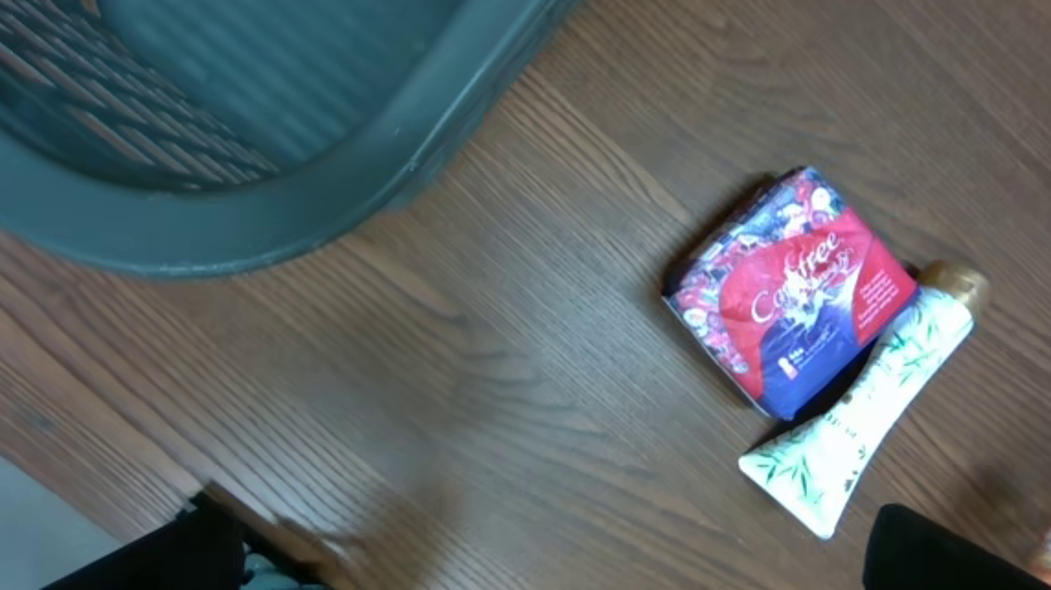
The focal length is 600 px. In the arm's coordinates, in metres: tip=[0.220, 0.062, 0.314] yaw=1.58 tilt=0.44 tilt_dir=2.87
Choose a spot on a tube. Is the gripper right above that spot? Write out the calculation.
Tube: at (809, 464)
Where the gripper would land: (482, 360)
Gap right in the picture ~ 0.218 m
Gap up in the picture ~ -0.066 m
Picture right, in the arm's axes = (cos(yaw), sin(yaw)) = (cos(1.58), sin(1.58)) = (-0.009, 1.000)
Picture up, in the arm's axes = (-sin(yaw), cos(yaw)) = (-1.000, -0.009)
Move = gap right * picture right + gap up * picture up = 0.218 * (-0.009, 1.000) + (-0.066) * (-1.000, -0.009) = (0.064, 0.219) m
Goal = tip + move = (0.220, 0.062) + (0.064, 0.219) = (0.284, 0.281) m
Length of the move = sqrt(0.064**2 + 0.219**2) = 0.228 m
Lined up (within 0.02 m)? 0.228 >= 0.02, so no
